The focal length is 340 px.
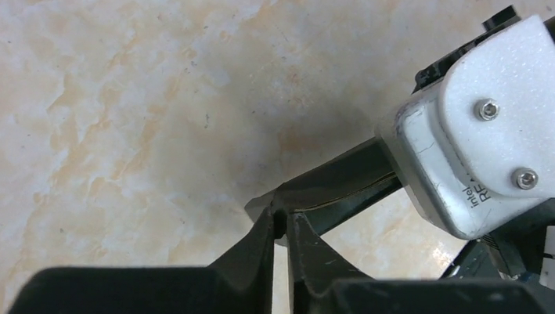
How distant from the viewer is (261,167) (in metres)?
0.252

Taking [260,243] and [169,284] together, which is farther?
[260,243]

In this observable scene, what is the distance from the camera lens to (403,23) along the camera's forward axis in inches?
11.17

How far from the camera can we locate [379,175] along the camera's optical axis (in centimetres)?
15.5

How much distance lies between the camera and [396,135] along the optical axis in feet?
0.298

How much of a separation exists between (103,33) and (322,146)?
0.568 ft

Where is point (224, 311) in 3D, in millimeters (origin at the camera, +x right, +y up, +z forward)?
(-5, -15, 32)

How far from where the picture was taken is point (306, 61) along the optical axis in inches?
10.37

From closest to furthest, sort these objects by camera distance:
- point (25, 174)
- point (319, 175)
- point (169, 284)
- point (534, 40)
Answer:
1. point (169, 284)
2. point (534, 40)
3. point (319, 175)
4. point (25, 174)

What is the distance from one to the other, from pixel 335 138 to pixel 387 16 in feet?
0.366

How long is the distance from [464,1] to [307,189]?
259mm

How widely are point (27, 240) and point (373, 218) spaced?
0.803 feet

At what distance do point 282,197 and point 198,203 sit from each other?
4.22 inches

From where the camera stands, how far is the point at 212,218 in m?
0.243

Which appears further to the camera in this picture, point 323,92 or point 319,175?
point 323,92

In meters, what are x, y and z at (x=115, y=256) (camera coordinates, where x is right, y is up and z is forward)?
(-0.110, -0.067, 0.227)

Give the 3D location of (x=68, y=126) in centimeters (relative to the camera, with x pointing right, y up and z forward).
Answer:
(-13.8, 2.0, 22.5)

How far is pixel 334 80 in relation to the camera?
268 mm

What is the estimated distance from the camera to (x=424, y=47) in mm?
287

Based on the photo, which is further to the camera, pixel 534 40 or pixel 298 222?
pixel 298 222

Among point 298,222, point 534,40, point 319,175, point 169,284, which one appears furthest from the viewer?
point 319,175

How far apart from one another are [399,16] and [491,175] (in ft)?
0.782

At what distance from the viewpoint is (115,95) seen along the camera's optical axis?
0.760ft
